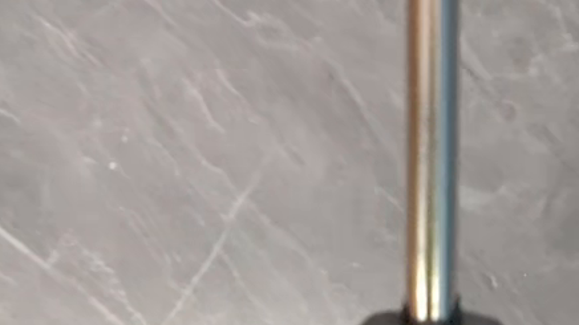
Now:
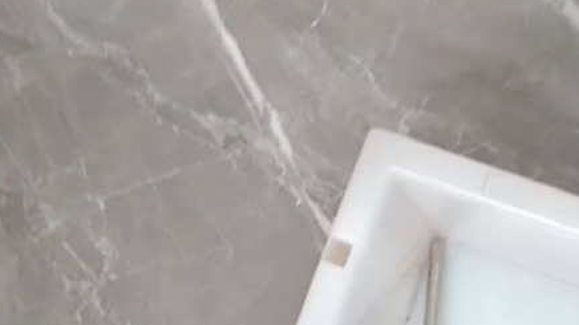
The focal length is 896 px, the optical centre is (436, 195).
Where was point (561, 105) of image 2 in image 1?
out of view
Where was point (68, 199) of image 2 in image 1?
out of view
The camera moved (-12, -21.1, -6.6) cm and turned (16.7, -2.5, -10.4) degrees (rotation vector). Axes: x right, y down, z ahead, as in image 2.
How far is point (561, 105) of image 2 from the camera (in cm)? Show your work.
Match in image 1: out of view, so can't triangulate
Depth ≈ 32.7 cm
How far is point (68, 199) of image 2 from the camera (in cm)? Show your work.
Match in image 1: out of view, so can't triangulate
Depth ≈ 35.3 cm
